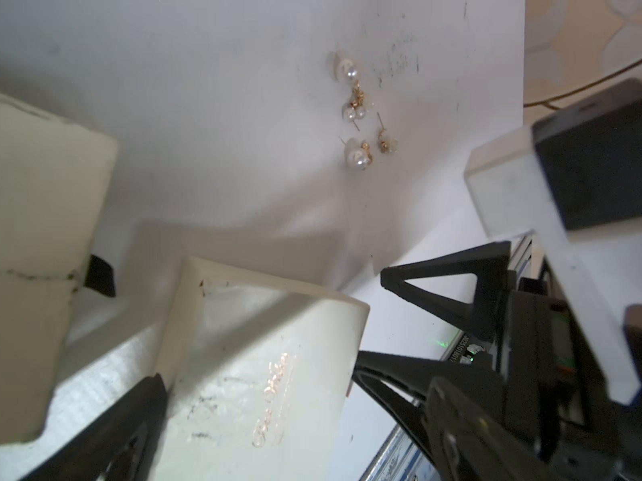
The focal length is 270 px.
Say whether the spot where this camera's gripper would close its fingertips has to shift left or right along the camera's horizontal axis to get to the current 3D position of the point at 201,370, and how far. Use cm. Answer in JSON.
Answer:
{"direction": "left", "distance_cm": 3.4}

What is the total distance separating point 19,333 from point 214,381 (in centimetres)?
5.9

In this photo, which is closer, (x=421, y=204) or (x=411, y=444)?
(x=421, y=204)

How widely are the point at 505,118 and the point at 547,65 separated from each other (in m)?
0.146

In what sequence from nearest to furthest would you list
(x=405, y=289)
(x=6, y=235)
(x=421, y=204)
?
1. (x=6, y=235)
2. (x=405, y=289)
3. (x=421, y=204)

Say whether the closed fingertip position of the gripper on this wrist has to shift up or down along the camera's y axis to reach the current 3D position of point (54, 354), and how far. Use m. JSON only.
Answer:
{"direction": "up", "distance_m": 0.022}

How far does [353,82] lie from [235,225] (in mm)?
106

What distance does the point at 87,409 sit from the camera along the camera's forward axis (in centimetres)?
9.6

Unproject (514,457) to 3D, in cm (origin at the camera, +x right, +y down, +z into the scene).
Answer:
(4.4, 4.7, 6.7)

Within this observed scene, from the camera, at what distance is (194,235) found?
0.113 metres

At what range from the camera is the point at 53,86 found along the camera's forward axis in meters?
0.077

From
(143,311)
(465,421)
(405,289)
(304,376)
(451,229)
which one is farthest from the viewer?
(451,229)

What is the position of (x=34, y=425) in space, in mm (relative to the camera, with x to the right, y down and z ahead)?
(-73, 44, 62)

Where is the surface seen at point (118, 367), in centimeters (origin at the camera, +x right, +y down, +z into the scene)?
(-8.2, 4.8, 10.1)

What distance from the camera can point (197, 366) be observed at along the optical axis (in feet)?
0.305

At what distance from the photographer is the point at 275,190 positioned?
13.7 centimetres

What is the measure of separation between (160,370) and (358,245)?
0.440ft

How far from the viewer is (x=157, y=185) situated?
0.330 ft

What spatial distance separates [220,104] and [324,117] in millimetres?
62

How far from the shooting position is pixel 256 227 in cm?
13.3

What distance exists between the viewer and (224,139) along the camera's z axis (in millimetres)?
116

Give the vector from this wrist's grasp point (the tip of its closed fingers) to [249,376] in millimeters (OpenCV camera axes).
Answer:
(-20, 3, 14)

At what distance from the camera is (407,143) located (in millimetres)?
214

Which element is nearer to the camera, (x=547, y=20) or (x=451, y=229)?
(x=451, y=229)

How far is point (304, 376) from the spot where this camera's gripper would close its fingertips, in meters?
0.037

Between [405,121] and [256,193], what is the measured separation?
0.137 metres
